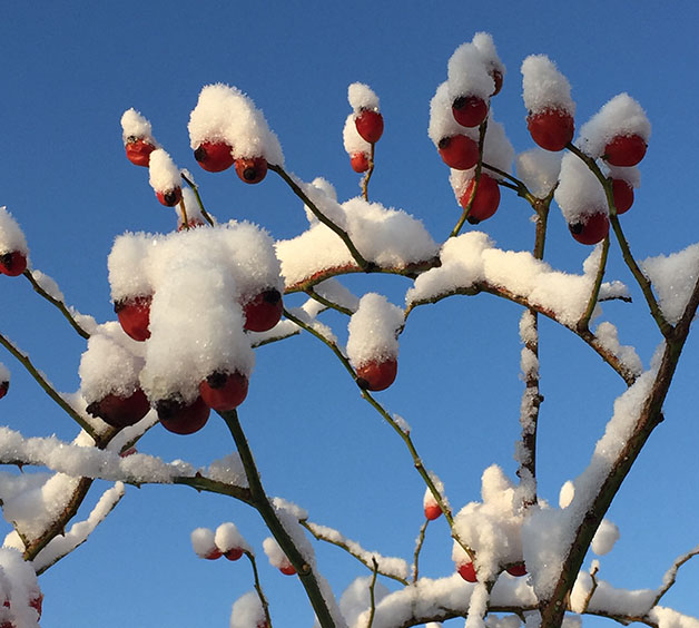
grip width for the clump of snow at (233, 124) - 4 centimeters
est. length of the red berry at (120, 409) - 2 centimeters
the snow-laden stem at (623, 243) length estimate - 7 centimeters
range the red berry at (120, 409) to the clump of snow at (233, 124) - 13 centimeters
